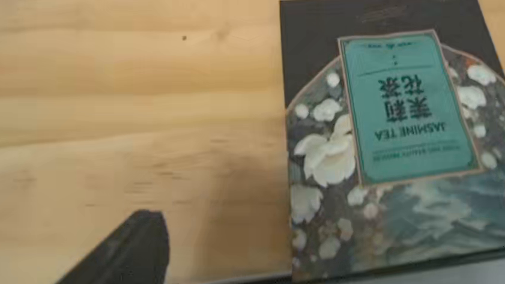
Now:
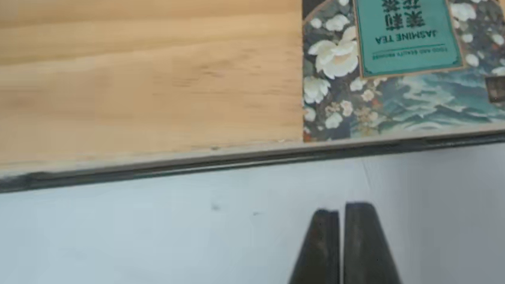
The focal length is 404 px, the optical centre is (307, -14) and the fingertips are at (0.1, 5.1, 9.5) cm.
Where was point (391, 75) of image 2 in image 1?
[397, 182]
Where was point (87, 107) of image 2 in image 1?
out of view
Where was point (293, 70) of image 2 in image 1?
[276, 170]
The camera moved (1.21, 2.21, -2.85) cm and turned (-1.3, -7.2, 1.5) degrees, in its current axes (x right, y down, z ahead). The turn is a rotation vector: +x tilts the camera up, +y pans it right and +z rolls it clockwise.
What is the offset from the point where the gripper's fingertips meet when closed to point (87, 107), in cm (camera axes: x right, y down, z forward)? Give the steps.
Match in image 1: out of view, so can't triangulate
Depth by eye ≈ 16.2 cm
Right of the camera ≈ -8.9 cm
Down from the camera ≈ 4.5 cm
Offset = (right, down, depth) - fingertips = (-8.9, 4.5, 16.2) - (0.1, 5.1, 9.5) = (-9.0, -0.6, 6.7) cm
Between the fingers? no
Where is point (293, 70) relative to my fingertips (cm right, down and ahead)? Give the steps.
Match in image 1: (276, 170)
Lens distortion: small
Corrected for the turn = (276, 170) rotated by (1.3, 7.2, -1.5) degrees = (332, 159)
Shift in y = 159 - 70 = 89 px
Pixels from centre = 159 - (-14) = 173 px
Depth = (focal length × move down - pixels from centre × move ahead) / shift = (404 × 2.21 - 173 × (-2.85)) / 89 = (892.84 - (-493.05)) / 89 = 1385.89 / 89 = 15.6 cm
Right of the camera ≈ -0.6 cm
Down from the camera ≈ 3.0 cm
Offset = (right, down, depth) - fingertips = (-0.6, 3.0, 15.6) - (0.1, 5.1, 9.5) = (-0.7, -2.1, 6.1) cm
Between the fingers? no
